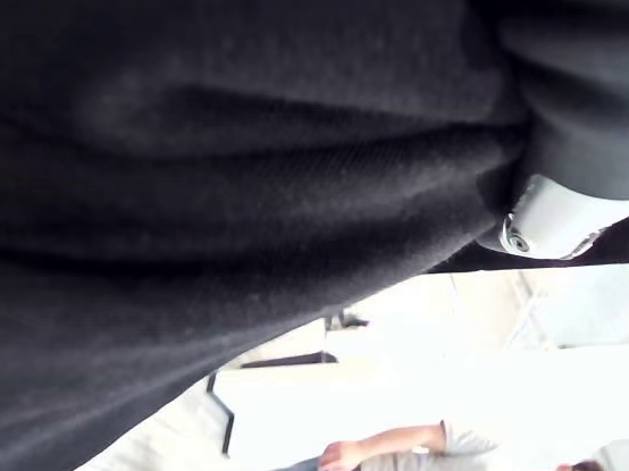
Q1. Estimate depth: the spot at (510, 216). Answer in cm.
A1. Approximately 8.4 cm

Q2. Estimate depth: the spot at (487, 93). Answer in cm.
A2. Approximately 5.8 cm

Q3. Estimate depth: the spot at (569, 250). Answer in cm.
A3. Approximately 8.9 cm

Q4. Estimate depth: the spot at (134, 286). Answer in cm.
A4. Approximately 6.5 cm

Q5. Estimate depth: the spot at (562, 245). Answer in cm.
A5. Approximately 8.3 cm

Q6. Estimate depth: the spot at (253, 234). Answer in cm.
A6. Approximately 6.2 cm

